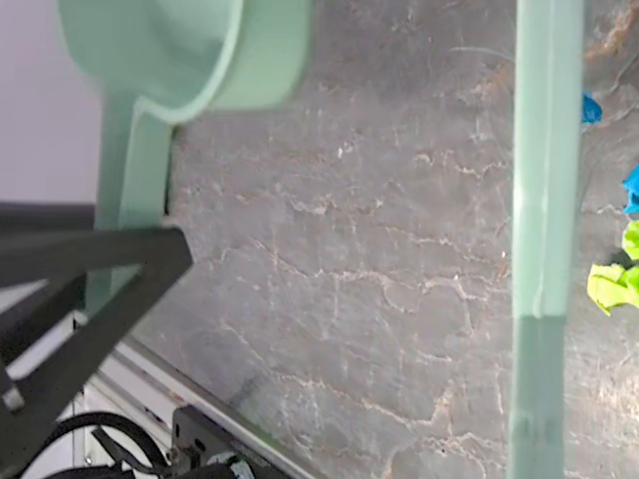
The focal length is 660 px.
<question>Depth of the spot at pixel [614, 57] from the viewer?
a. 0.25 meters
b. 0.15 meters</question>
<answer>a</answer>
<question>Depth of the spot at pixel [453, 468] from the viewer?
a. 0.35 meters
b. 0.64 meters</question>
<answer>a</answer>
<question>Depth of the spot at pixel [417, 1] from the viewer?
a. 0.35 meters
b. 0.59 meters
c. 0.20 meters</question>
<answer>a</answer>
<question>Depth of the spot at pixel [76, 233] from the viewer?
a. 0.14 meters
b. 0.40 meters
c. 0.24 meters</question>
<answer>c</answer>
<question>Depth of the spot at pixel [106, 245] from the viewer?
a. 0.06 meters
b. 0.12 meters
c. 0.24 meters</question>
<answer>c</answer>
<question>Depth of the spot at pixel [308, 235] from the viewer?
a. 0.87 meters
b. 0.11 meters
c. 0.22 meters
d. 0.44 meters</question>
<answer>d</answer>
